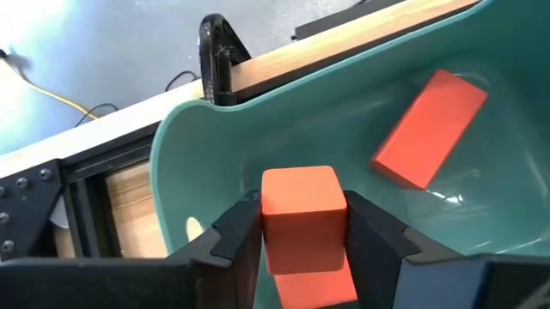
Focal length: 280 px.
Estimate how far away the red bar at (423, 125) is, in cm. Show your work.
True size ≈ 2.9 cm
Edge pixels: (405, 113), (453, 146)
Apparent size = √((453 − 405)² + (146 − 113)²) = 58 px
Depth = focal length × true size ÷ apparent size = 280 × 2.9 ÷ 58 = 14.0 cm
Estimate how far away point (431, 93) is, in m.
0.144
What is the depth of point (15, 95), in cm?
128.6
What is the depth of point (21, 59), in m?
1.301
